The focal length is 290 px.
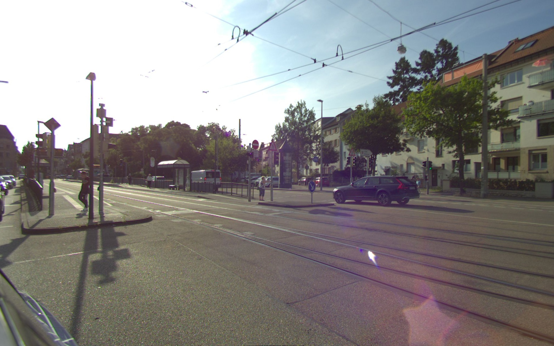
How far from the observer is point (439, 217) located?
10295mm

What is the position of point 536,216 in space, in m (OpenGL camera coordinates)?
(9.51, -1.56, -10.39)

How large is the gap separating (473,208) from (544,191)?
46.1 ft

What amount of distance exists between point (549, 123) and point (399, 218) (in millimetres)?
25101

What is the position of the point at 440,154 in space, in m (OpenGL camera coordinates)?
(22.05, 2.24, -37.90)

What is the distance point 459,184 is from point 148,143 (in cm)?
5268

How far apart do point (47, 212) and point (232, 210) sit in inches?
309

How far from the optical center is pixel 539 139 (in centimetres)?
2542

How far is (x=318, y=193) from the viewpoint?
991 inches

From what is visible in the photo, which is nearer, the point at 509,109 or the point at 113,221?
the point at 113,221

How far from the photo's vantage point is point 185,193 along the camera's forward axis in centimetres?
2544

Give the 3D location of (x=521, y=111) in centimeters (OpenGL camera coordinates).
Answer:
(2477, 585, -2868)

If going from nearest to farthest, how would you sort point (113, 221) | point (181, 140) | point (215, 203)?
1. point (113, 221)
2. point (215, 203)
3. point (181, 140)

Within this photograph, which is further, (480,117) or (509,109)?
(509,109)

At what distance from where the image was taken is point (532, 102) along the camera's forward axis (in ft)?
84.6

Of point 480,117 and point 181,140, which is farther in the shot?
point 181,140

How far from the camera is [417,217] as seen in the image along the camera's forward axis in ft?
34.1

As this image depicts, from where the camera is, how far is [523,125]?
2655cm

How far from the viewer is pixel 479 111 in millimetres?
24326

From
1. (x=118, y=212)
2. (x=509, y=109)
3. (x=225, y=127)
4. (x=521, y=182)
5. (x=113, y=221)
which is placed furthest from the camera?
(x=225, y=127)

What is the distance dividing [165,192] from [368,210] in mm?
20087

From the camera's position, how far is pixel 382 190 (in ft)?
47.9

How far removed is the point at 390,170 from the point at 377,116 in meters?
16.0
